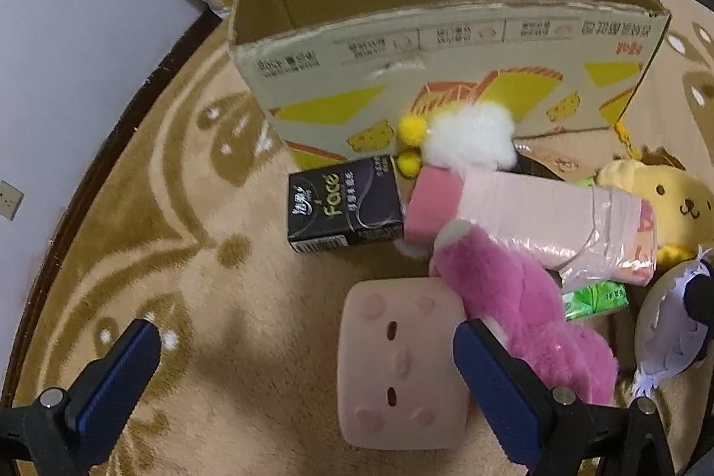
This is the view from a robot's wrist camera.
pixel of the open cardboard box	[430, 41]
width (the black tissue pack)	6 centimeters
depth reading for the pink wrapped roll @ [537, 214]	14 centimeters
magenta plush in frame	YES
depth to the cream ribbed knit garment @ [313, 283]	cream ribbed knit garment not visible
